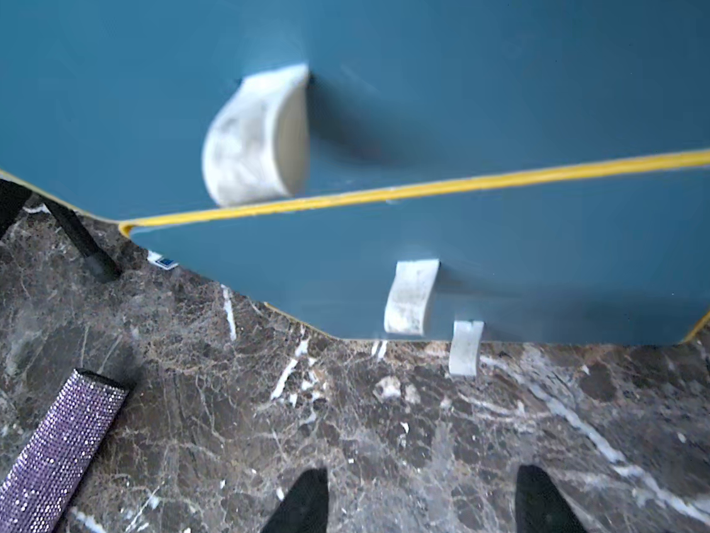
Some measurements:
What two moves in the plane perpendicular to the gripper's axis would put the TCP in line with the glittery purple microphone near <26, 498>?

left: 24.1 centimetres, down: 15.8 centimetres

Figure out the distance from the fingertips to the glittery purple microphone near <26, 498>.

30.6 centimetres

